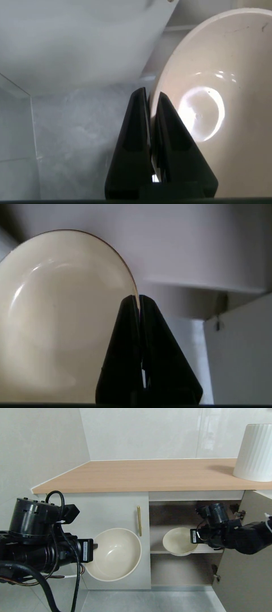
Now find how far the spot at pixel column 205, row 213 is from the spot at pixel column 216, row 235. Report lengths in centimeters. Tell me briefly.
Estimated: 4.7 cm.
From where the camera stands, is the spot at pixel column 33, row 299 or the spot at pixel column 205, row 213 closer? Answer in a sentence.
The nearer one is the spot at pixel column 33, row 299.
Let me know the depth of the spot at pixel column 191, row 339. Report lengths in centimeters. Answer in a sentence.
The camera is 70.3 cm from the spot at pixel column 191, row 339.
